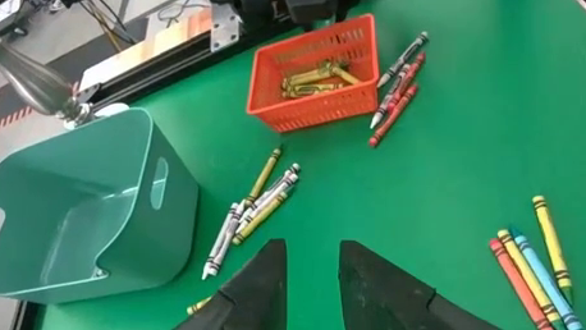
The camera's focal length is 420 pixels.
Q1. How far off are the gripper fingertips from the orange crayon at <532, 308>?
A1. roughly 0.271m

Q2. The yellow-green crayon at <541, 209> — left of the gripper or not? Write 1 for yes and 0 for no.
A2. 0

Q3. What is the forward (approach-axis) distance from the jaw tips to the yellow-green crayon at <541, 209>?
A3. roughly 0.211m

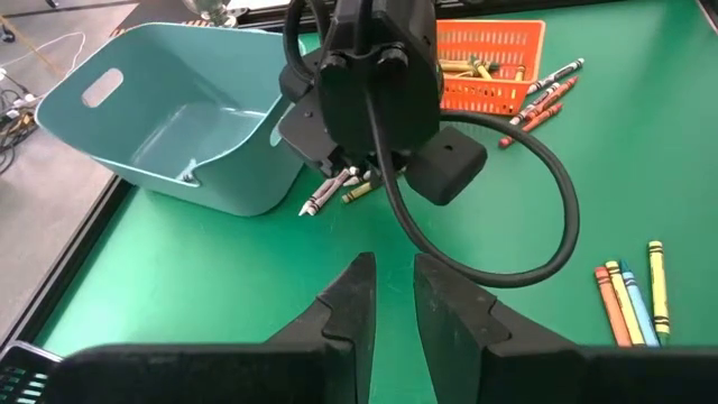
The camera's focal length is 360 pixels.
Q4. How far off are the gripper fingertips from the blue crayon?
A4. roughly 0.266m

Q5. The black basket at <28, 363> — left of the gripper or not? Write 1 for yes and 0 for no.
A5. 1

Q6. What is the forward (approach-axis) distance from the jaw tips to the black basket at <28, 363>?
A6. roughly 0.152m

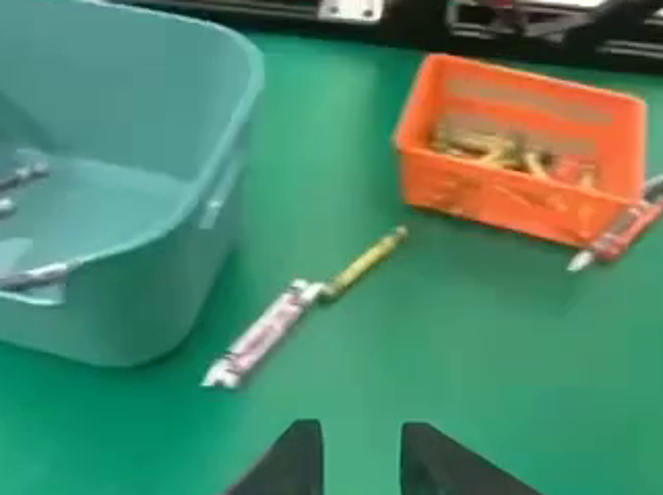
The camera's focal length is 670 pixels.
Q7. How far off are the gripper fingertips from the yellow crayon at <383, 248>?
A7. roughly 0.336m

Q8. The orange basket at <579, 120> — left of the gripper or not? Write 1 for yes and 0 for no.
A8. 0

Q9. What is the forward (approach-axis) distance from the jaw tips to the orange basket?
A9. roughly 0.404m

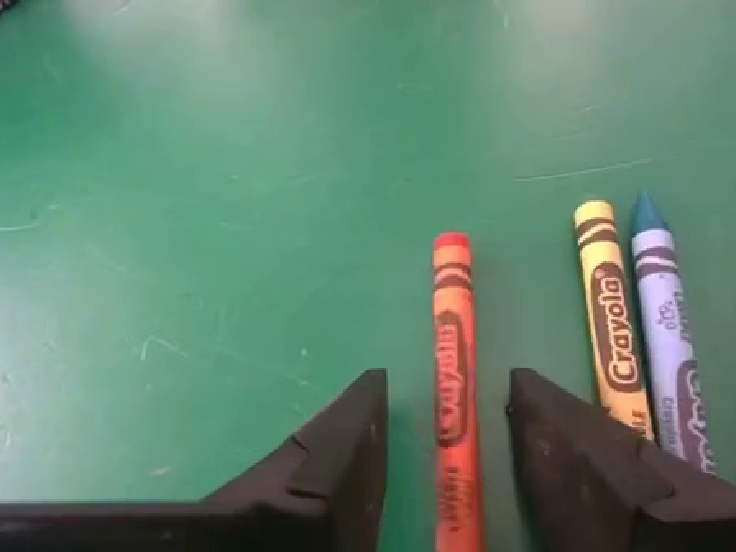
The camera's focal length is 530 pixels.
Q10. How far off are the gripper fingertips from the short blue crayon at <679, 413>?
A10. roughly 0.042m

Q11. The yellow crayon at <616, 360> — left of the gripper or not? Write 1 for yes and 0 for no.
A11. 0

